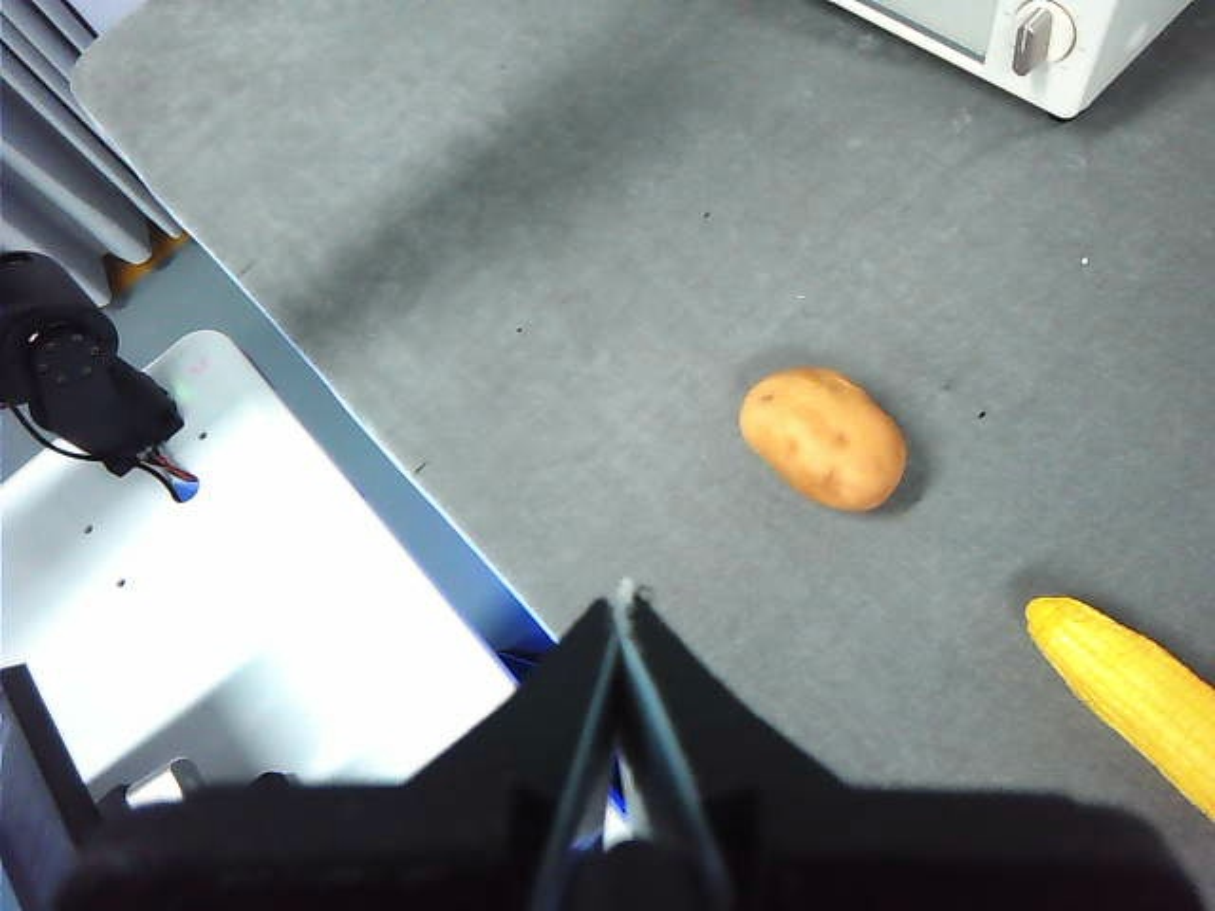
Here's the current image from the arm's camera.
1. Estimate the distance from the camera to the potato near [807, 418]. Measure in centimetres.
The depth is 43.2 centimetres.
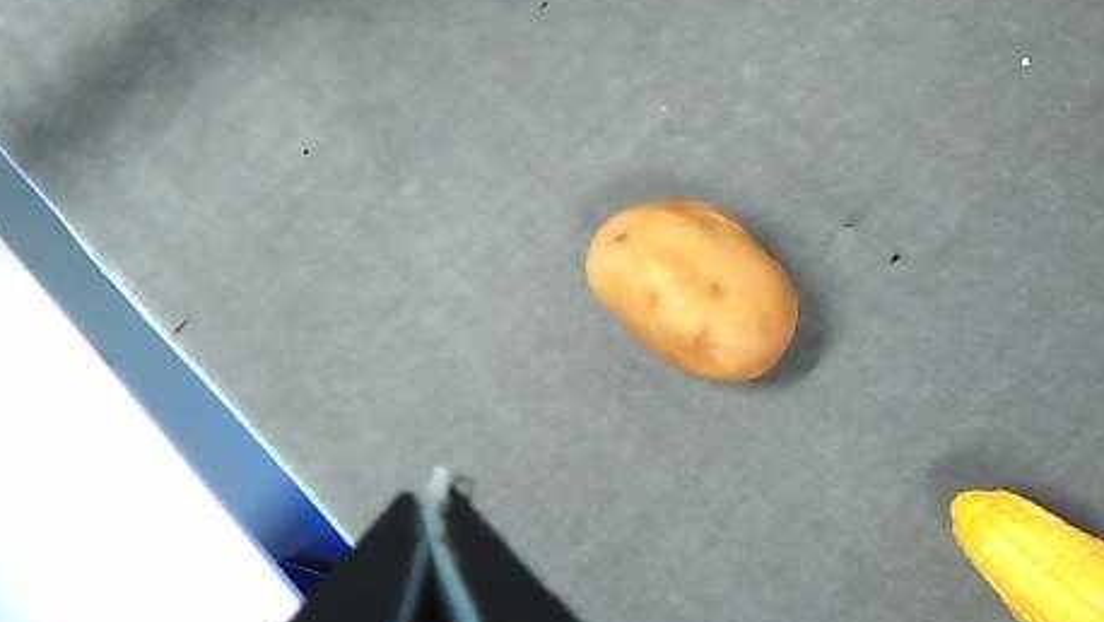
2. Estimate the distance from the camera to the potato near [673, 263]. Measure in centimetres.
The depth is 43.1 centimetres.
